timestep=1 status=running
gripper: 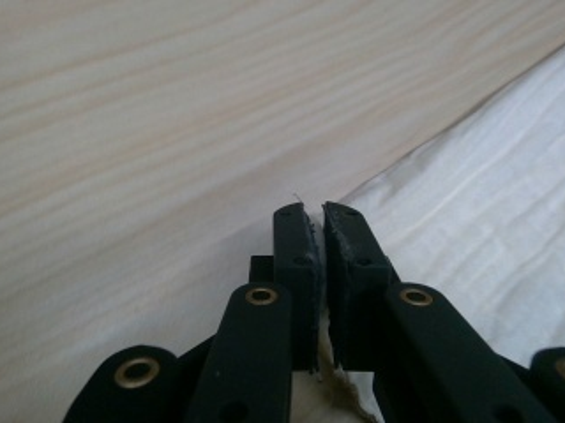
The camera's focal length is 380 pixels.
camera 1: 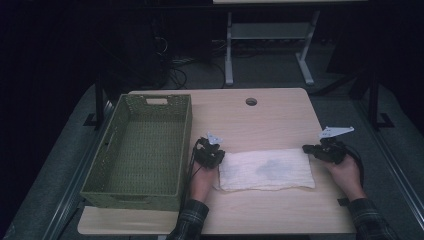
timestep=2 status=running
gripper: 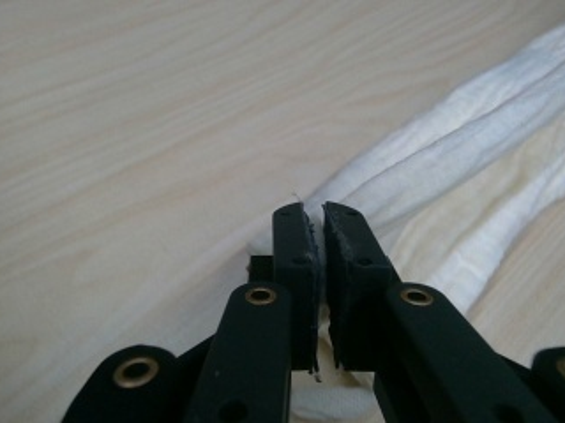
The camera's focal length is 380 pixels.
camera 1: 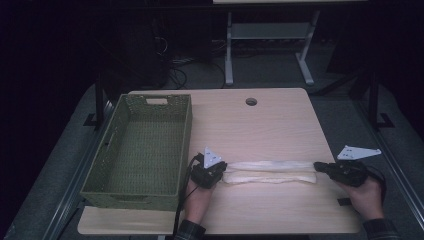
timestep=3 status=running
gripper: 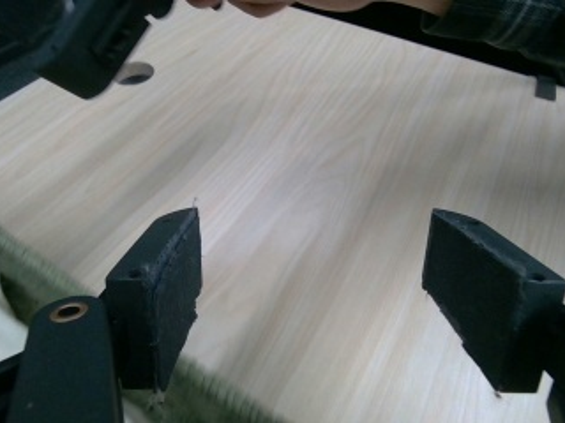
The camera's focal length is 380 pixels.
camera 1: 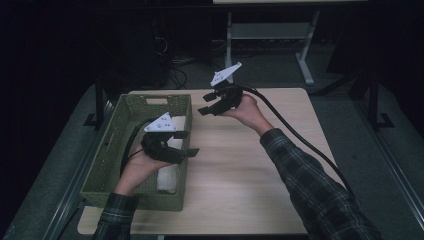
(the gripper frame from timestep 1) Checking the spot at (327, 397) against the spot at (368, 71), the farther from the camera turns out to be the spot at (368, 71).
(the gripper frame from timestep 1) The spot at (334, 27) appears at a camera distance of 174mm.
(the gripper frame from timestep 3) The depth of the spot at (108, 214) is 325mm.
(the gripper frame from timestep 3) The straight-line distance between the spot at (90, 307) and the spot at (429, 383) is 246mm.
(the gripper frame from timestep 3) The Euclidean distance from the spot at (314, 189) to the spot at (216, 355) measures 166mm.
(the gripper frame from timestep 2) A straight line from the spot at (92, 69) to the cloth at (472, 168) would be 215mm long.
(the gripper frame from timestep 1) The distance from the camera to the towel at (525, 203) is 135mm.
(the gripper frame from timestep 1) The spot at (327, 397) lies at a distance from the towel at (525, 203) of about 102mm.
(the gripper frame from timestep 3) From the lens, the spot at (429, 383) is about 251mm away.
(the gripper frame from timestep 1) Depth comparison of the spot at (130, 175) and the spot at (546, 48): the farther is the spot at (546, 48).
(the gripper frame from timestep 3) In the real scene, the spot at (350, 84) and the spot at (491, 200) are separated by 206mm, point to point.
